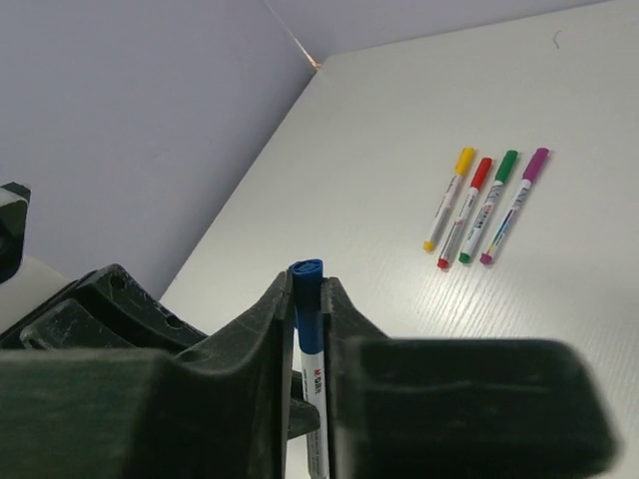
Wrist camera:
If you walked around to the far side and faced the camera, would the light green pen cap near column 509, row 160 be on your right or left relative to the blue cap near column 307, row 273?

Left

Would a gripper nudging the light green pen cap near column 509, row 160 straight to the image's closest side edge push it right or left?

Right

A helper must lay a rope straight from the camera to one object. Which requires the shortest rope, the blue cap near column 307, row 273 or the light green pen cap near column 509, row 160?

The blue cap

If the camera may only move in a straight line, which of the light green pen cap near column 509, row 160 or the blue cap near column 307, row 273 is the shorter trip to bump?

The blue cap

